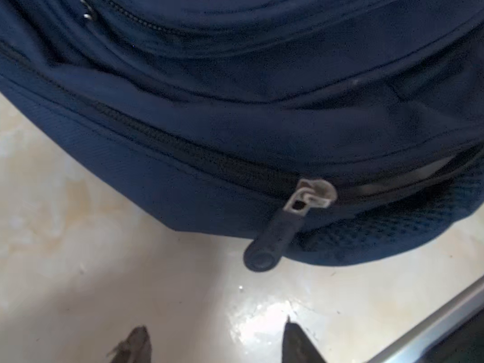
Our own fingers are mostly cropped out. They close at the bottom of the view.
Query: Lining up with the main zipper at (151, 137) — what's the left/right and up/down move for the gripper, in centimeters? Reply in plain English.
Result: Approximately 2.3 centimetres left and 5.0 centimetres up.
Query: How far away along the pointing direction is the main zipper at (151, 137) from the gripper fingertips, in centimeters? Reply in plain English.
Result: About 4.7 centimetres, forward only.
